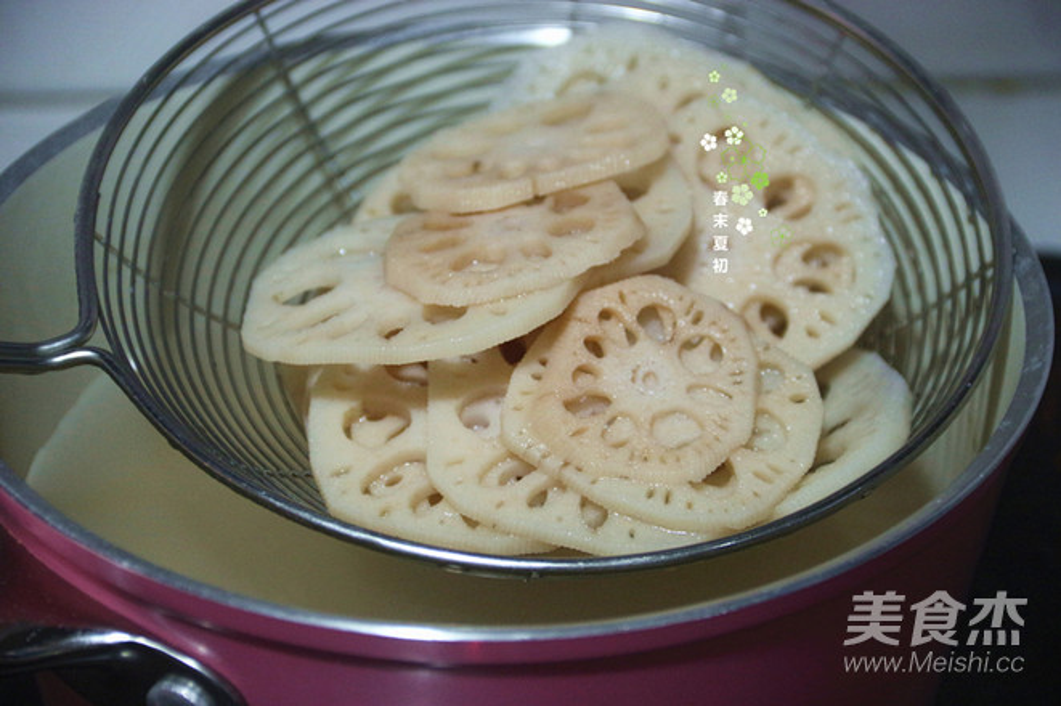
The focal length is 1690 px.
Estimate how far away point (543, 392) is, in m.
0.362
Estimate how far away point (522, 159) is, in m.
0.397
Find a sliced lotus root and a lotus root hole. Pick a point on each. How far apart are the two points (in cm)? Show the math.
Sliced lotus root: at (373, 312), depth ~ 37.5 cm
Lotus root hole: at (374, 424), depth ~ 38.4 cm
Difference across the image ~ 2.5 cm
Depth difference = 38.4 - 37.5 = 0.9 cm
Straight-line distance = sqrt(difference across the image**2 + depth difference**2) = sqrt(2.5**2 + 0.9**2) = 2.7 cm
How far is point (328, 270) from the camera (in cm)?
39.4
